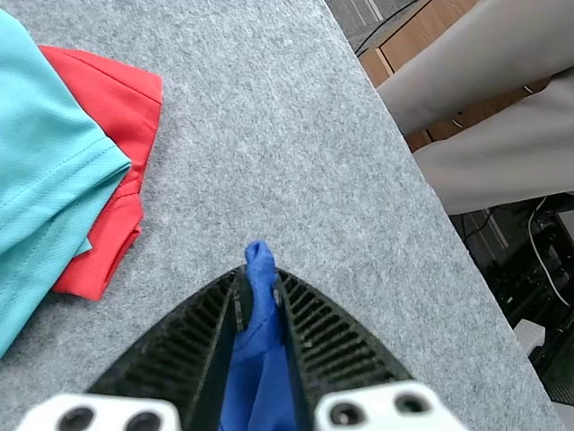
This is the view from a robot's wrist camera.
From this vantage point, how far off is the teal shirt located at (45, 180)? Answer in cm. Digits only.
17.3

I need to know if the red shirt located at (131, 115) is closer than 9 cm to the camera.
no

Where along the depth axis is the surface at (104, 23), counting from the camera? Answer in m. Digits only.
0.235

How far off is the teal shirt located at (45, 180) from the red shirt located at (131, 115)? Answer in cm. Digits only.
5.5

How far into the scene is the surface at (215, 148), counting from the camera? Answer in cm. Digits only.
25.3

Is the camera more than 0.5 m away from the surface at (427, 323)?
no

